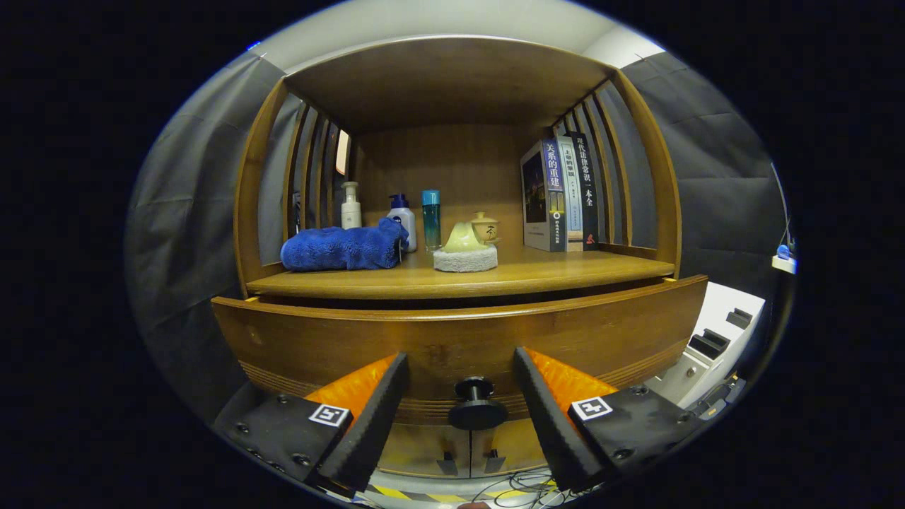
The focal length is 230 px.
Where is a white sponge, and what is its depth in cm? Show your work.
Location: (469, 260)
Endpoints: (434, 263), (497, 257)
Size in the image = sqrt((497 - 434)**2 + (263 - 257)**2) = 63 px
Actual size ~ 7.5 cm
Depth = focal length * actual size / size in the image = 230 * 7.5 / 63 = 27.4 cm
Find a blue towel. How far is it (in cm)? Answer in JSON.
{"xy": [334, 248], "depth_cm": 27.1}
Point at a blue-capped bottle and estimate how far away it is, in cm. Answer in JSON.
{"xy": [428, 195], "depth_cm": 47.3}
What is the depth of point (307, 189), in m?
0.34
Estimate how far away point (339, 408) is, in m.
0.07
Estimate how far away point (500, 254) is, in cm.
40.5
